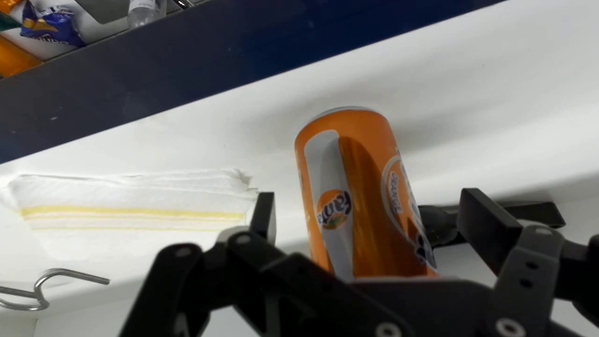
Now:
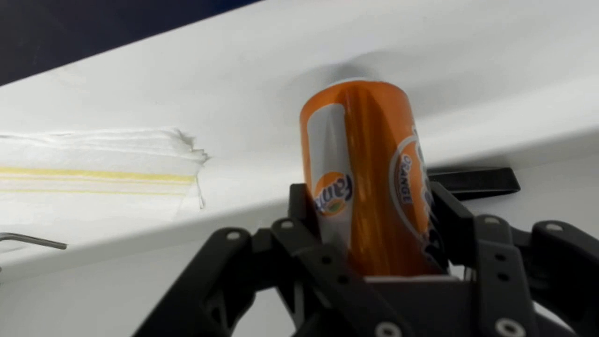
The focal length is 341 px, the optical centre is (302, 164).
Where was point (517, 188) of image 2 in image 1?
[562, 223]
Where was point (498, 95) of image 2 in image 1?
[546, 132]
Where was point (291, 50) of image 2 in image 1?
[354, 96]
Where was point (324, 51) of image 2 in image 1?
[384, 97]
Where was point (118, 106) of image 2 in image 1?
[189, 150]
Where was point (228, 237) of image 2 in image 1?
on the gripper
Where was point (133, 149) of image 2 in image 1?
[194, 188]
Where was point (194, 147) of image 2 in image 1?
[250, 185]
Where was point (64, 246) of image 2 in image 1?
[107, 281]
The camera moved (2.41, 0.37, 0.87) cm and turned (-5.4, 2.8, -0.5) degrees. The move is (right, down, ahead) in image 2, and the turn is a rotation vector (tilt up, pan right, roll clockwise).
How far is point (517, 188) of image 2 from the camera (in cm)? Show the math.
Same point in image 1: (562, 223)
Lens distortion: small
With the camera's turn undone = (562, 223) rotated by (5.4, -2.8, 0.5) degrees = (533, 191)
Parallax in x = 533 - 517 = 16 px
Pixels from centre = 533 - 302 = 231 px
Depth = (focal length * move right - pixels from centre * move ahead) / parallax = (341 * 2.41 - 231 * 0.87) / 16 = (821.81 - 200.97) / 16 = 620.84 / 16 = 38.8 cm
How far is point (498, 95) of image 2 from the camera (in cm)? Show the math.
Same point in image 1: (546, 132)
Lens distortion: small
With the camera's turn undone = (546, 132) rotated by (5.4, -2.8, 0.5) degrees = (525, 103)
Parallax in x = 525 - 498 = 27 px
Pixels from centre = 525 - 302 = 223 px
Depth = (focal length * move right - pixels from centre * move ahead) / parallax = (341 * 2.41 - 223 * 0.87) / 27 = (821.81 - 194.01) / 27 = 627.8 / 27 = 23.3 cm
